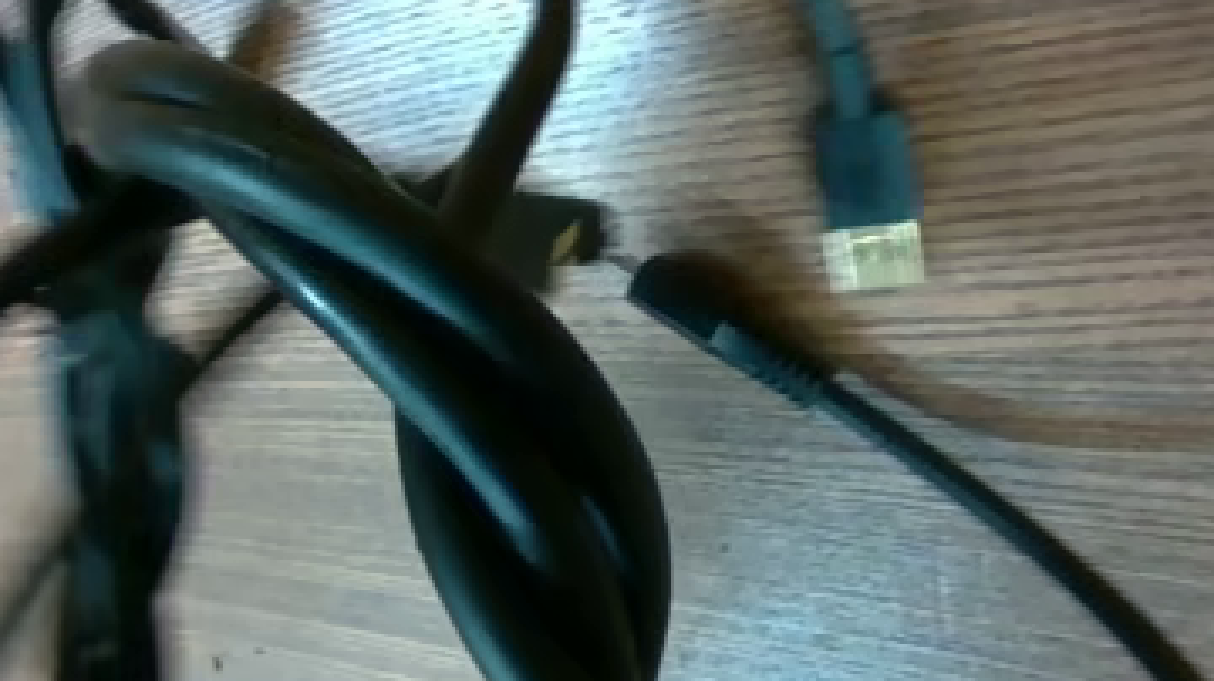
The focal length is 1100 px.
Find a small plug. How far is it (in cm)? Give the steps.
Position in the image: (692, 294)
Edges: (646, 261), (828, 382)
Apparent size = √((828 − 646)² + (382 − 261)²) = 219 px
Actual size ≈ 4.1 cm
Distance = focal length × actual size / apparent size = 1100 × 4.1 / 219 = 20.6 cm
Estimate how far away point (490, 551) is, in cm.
7.8
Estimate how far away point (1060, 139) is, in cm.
16.1
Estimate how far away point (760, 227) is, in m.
0.19
